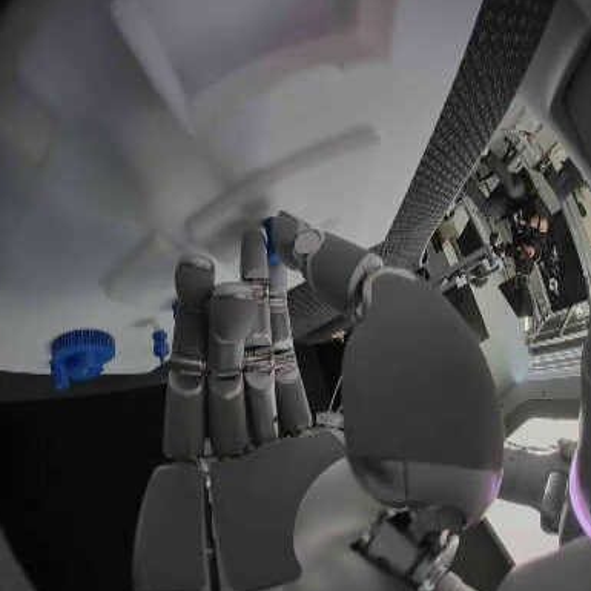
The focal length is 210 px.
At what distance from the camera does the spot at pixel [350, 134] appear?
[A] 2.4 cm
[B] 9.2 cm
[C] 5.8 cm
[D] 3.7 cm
B
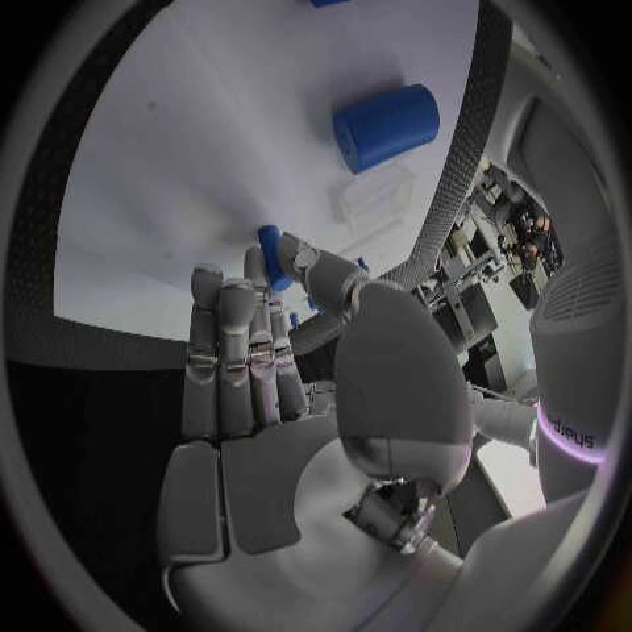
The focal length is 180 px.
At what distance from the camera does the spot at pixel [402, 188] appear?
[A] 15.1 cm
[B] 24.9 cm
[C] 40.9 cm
A
